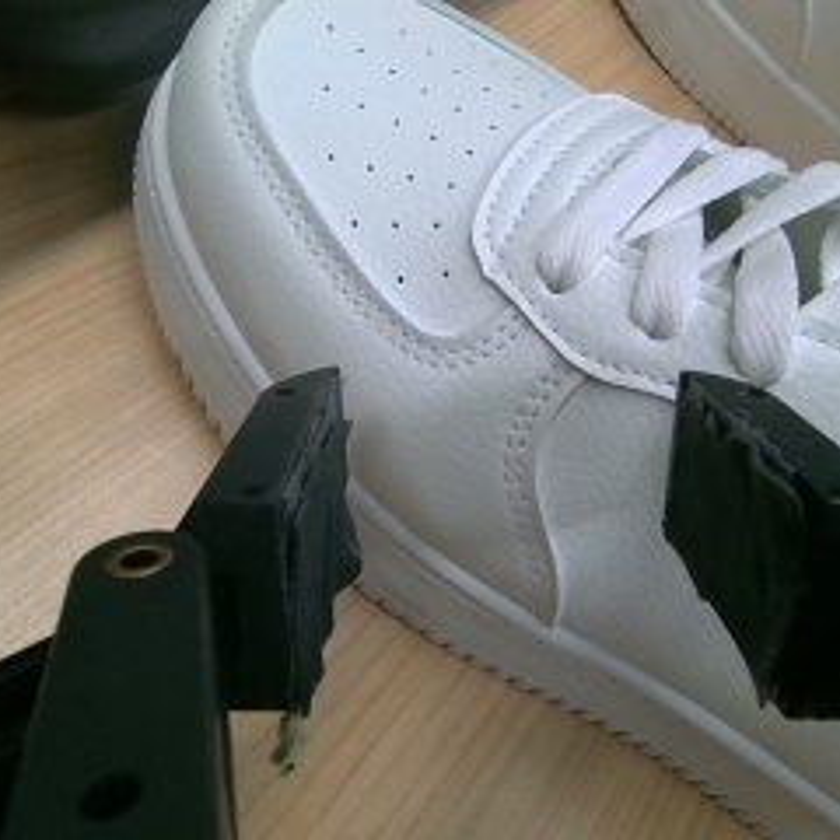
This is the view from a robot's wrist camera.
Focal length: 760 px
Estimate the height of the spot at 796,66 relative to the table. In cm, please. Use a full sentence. The spot at 796,66 is 2.6 centimetres above the table.
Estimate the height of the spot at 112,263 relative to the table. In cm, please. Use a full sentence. Measured up from the table, the spot at 112,263 is at 0.0 centimetres.
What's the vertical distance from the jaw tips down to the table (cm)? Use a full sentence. To bring its tips level with the table, the hand must descend 6.0 centimetres.
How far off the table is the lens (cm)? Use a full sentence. The lens's height over the table is 15.3 centimetres.
